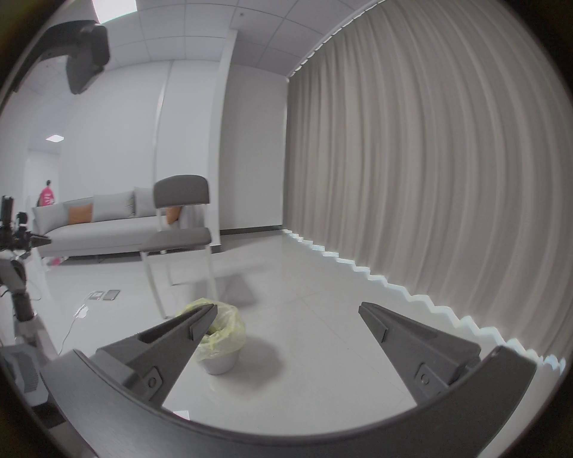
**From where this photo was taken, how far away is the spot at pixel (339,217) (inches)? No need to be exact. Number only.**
63

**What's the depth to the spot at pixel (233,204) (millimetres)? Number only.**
2313

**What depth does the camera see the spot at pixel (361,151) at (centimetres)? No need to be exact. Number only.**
127

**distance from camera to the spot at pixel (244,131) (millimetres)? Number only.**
2127

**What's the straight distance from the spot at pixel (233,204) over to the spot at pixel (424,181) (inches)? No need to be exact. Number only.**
91

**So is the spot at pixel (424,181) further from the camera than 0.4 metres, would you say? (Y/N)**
Y

